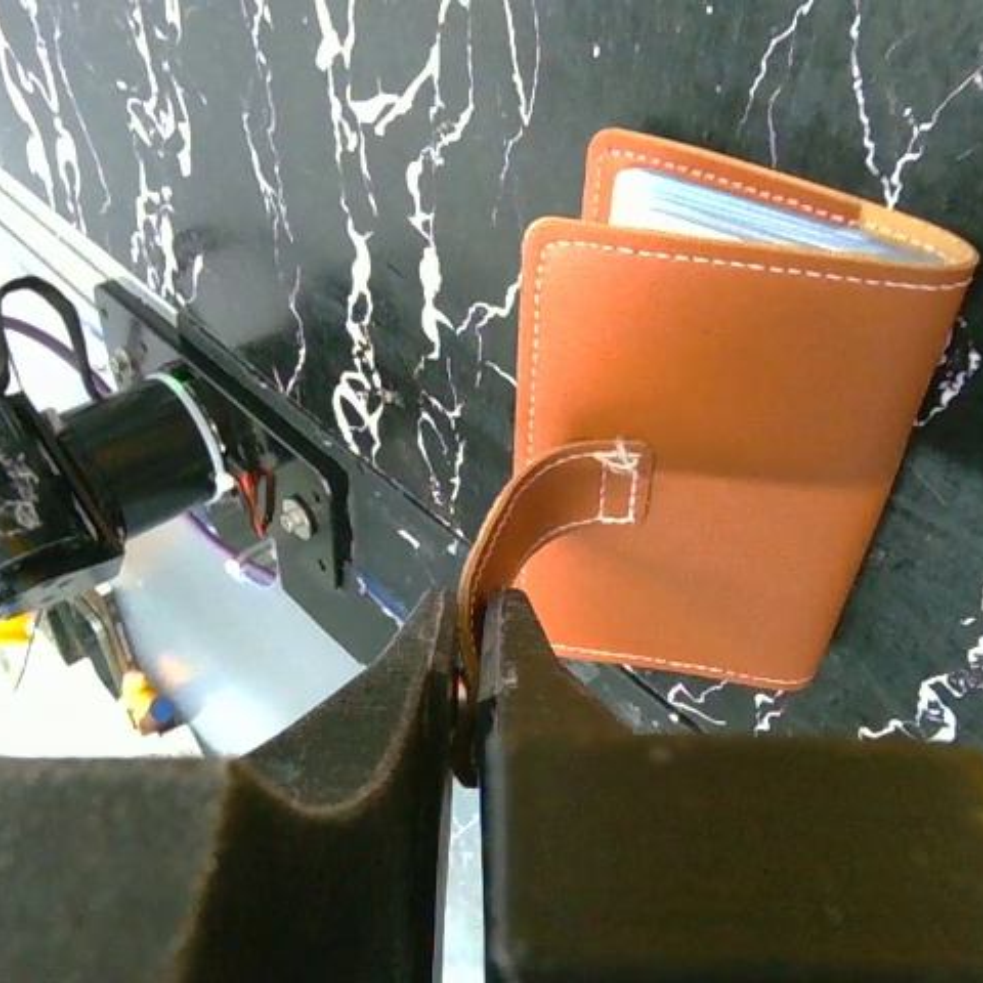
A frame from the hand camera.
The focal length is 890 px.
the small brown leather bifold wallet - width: 7.3 centimeters
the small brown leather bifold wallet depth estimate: 14.7 centimeters
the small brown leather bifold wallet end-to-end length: 10.8 centimeters
